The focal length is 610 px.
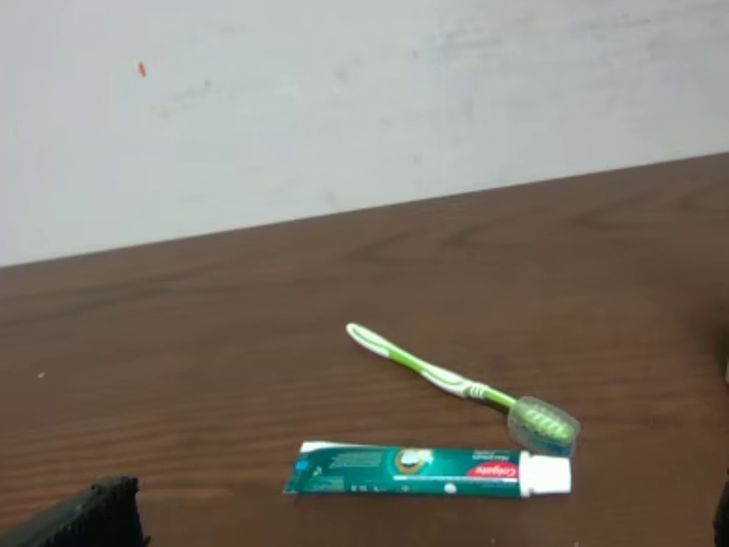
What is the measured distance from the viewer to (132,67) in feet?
1.839

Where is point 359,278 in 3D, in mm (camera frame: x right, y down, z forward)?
(-3, 4, 505)

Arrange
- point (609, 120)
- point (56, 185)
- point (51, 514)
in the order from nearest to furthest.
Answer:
point (51, 514), point (609, 120), point (56, 185)

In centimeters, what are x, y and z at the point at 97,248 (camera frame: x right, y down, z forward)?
(-27.5, -2.5, 65.2)

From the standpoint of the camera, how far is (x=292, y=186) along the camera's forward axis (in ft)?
2.018

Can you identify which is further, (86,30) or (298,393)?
(86,30)

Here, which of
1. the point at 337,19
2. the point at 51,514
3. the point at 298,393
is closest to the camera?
the point at 51,514

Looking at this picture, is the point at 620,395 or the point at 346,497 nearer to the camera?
the point at 346,497

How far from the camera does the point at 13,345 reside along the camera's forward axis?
0.517m

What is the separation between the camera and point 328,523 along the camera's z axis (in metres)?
0.298

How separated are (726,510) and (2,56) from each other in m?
0.642

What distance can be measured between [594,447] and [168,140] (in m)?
0.472

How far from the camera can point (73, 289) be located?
58.8 cm

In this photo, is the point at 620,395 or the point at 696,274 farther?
the point at 696,274

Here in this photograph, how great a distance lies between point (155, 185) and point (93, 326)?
16.5 centimetres

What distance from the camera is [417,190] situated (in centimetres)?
61.5

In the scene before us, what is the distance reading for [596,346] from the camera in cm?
37.2

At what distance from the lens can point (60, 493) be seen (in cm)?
35.4

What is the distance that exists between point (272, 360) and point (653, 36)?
1.455ft

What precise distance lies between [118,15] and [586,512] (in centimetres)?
52.9

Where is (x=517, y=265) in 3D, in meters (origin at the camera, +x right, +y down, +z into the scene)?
(0.124, -0.007, 0.476)

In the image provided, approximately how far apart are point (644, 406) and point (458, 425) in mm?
104

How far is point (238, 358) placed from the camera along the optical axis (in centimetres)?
43.8
